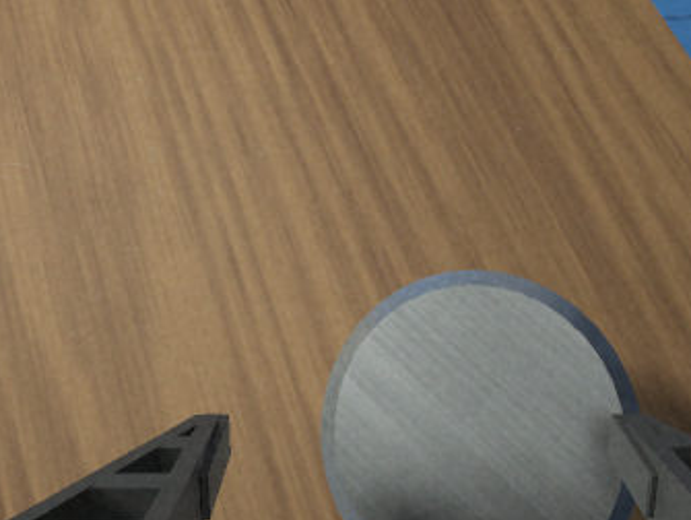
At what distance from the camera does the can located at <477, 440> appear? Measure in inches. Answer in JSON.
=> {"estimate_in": 5.6}
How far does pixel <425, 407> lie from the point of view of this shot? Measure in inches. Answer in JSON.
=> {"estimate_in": 5.7}
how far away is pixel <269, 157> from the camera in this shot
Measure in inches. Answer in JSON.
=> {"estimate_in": 11.7}
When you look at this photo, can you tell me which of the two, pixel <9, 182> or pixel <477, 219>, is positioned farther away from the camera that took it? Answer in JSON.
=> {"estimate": "pixel <9, 182>"}
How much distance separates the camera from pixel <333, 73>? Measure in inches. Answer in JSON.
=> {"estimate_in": 11.8}
